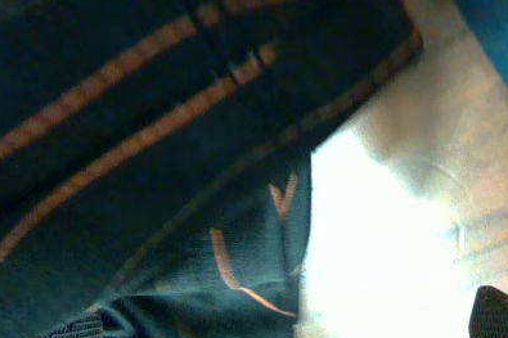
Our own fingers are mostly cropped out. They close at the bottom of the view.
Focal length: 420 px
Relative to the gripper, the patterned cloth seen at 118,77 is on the left.
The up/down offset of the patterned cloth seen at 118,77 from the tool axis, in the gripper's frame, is 0.057 m up.
